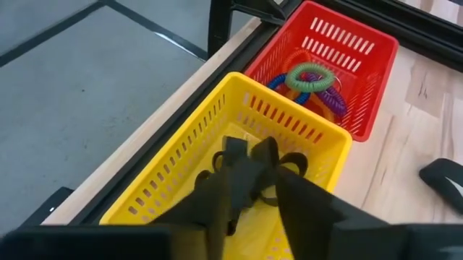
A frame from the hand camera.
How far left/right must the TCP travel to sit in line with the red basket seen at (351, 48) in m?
0.129m to the right
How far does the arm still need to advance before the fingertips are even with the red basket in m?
0.197m
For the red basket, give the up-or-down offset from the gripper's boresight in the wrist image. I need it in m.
0.055m up
